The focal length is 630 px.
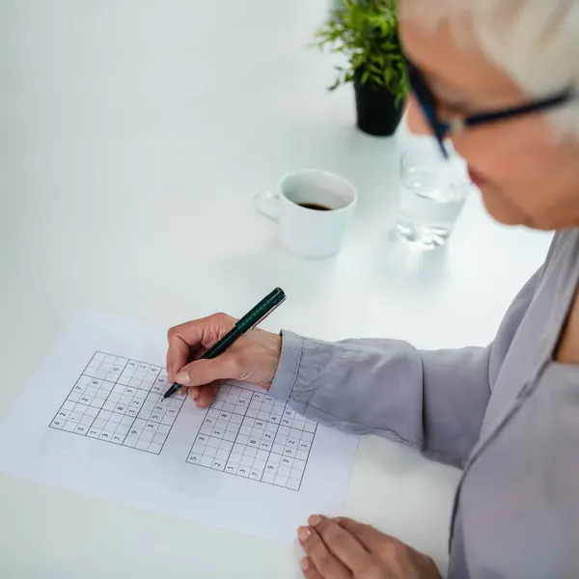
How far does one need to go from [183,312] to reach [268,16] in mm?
1061

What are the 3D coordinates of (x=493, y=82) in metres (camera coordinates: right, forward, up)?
(0.14, 0.43, 0.14)

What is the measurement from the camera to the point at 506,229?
1.10 metres

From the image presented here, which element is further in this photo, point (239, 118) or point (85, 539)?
point (239, 118)

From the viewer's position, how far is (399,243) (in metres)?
1.03

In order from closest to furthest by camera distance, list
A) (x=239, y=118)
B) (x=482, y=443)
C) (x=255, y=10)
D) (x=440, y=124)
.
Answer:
(x=440, y=124), (x=482, y=443), (x=239, y=118), (x=255, y=10)

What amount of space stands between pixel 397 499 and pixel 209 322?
293 millimetres

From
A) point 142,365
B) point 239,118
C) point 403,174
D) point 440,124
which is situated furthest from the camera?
point 239,118

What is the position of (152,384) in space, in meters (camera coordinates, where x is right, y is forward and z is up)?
(-0.16, 0.74, -0.11)

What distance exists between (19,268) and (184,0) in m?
1.01

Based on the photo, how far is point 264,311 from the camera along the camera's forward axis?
2.44 ft

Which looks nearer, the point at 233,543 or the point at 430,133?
the point at 430,133

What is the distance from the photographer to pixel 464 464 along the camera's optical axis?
71cm

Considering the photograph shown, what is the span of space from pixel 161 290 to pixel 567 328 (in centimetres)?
52

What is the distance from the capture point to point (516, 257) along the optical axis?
1.04 metres

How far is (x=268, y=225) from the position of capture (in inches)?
40.0

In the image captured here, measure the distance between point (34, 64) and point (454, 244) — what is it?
0.92m

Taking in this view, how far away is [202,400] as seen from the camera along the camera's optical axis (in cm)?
72

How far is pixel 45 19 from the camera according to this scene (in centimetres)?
144

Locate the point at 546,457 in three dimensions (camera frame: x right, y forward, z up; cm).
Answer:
(22, 55, -15)

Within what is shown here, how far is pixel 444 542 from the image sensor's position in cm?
64

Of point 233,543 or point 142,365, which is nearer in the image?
point 233,543

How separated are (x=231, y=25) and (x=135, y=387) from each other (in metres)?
1.12
